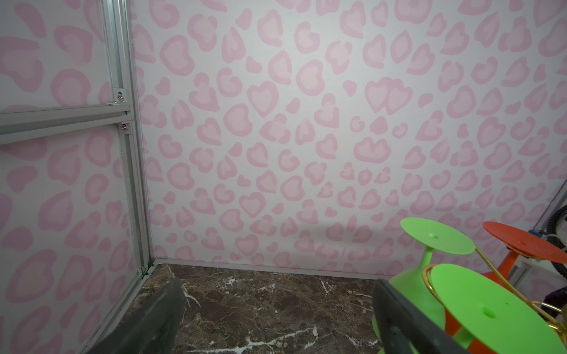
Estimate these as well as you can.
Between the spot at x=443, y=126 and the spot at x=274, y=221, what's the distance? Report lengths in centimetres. 50.9 centimetres.
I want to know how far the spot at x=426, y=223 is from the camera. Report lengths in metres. 0.277 metres.
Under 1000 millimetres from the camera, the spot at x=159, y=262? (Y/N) Y.
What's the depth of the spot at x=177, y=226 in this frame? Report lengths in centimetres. 57.3 centimetres.
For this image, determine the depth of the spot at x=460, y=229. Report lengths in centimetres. 62.2 centimetres.
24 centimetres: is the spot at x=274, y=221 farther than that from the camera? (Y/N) Y.
